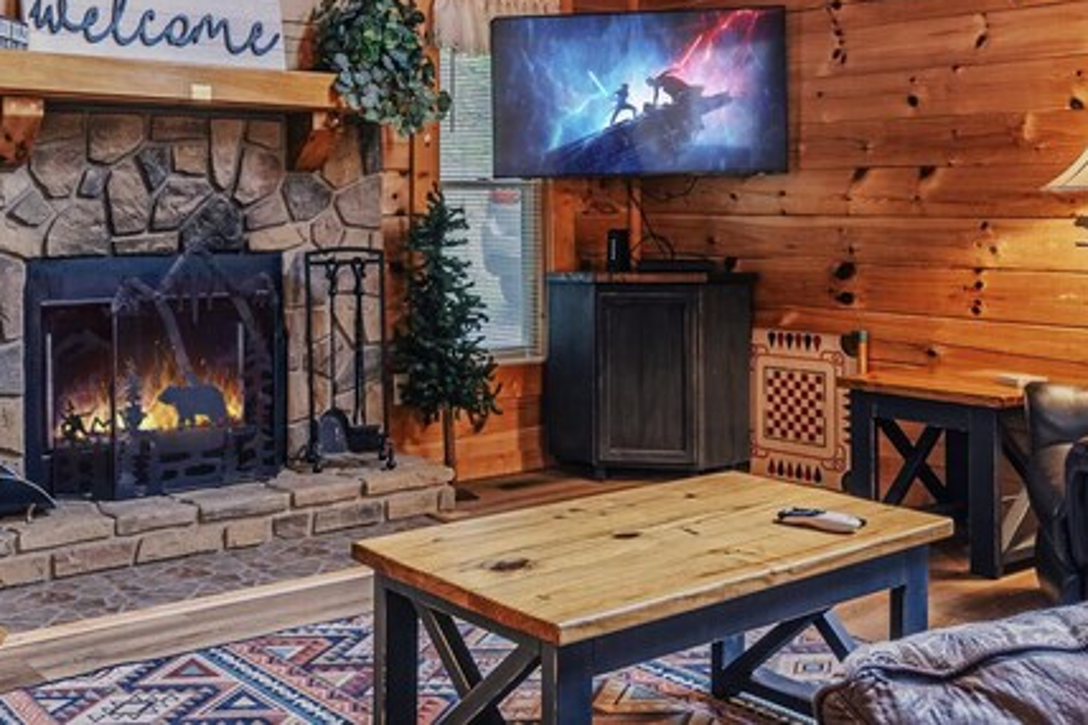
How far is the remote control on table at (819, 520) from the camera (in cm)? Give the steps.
Opposite edges: (776, 513), (863, 528)
Actual size ~ 19.1 cm
Apparent size = sqrt((863 - 776)**2 + (528 - 513)**2) = 88 px
Focal length ~ 1280 px
Depth = focal length * actual size / apparent size = 1280 * 19.1 / 88 = 277.8 cm
